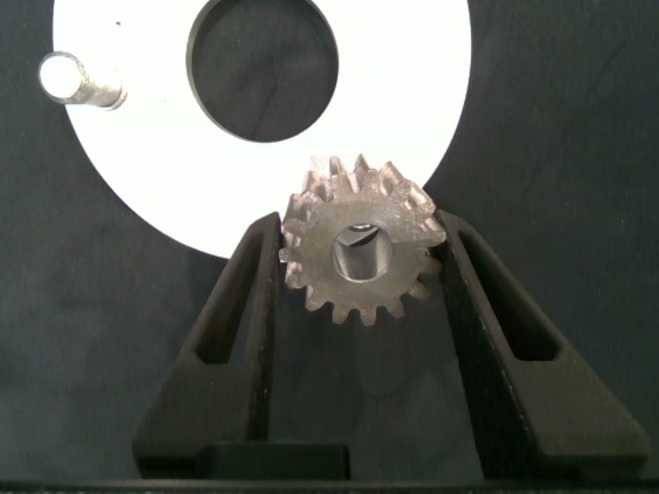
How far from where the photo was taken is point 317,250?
0.110 metres

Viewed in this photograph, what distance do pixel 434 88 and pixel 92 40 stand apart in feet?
0.383

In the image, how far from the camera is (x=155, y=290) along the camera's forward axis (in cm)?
17.7

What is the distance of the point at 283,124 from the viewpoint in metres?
0.160

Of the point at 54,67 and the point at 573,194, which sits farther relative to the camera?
the point at 573,194

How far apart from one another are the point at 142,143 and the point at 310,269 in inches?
3.45

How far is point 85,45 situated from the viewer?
5.80 inches

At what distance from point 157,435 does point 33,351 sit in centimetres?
15.8

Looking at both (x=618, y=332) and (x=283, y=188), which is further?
(x=618, y=332)

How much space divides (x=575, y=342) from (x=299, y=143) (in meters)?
0.137

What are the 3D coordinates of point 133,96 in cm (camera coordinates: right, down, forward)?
(-6.8, -5.2, 15.3)

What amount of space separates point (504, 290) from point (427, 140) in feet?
0.256

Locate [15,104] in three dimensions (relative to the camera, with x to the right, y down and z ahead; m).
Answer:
(-0.114, -0.052, 0.157)

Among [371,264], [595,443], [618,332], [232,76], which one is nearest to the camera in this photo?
[595,443]

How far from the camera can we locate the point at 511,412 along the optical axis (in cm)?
7.2

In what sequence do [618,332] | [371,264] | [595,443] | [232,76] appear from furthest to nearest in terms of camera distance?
[618,332] → [232,76] → [371,264] → [595,443]

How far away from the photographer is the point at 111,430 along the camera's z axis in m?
0.196

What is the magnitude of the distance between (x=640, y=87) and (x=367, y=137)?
9.7 centimetres

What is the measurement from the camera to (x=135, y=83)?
15.1cm

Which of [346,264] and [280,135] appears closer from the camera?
[346,264]

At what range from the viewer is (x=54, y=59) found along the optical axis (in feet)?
0.398

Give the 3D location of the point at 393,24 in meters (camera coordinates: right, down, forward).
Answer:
(0.021, -0.074, 0.147)

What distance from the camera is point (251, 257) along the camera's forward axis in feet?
0.339
